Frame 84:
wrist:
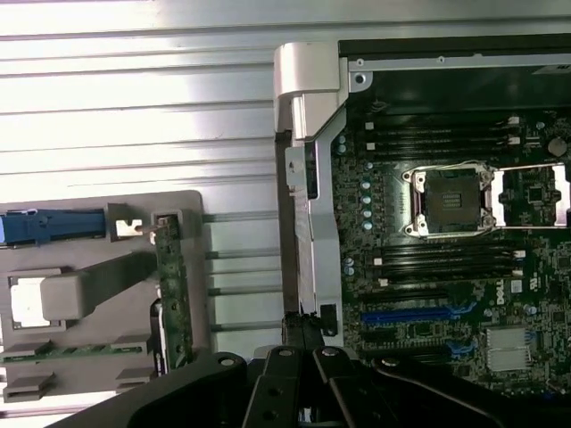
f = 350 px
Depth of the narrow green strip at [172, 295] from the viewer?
31.6 centimetres
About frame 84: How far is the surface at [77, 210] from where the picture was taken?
29.8 centimetres
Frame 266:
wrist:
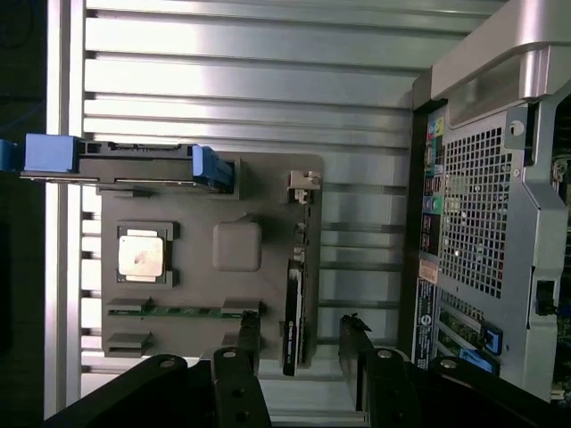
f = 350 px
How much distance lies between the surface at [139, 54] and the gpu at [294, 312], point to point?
29.1 centimetres
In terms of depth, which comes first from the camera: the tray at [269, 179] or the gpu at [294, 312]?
the gpu
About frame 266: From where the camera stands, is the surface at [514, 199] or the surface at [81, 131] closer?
the surface at [514, 199]
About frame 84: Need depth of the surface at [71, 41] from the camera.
36.8 centimetres
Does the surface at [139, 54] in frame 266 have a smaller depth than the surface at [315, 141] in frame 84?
no
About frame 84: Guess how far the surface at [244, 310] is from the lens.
38.1 centimetres
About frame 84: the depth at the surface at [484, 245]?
36.4 centimetres
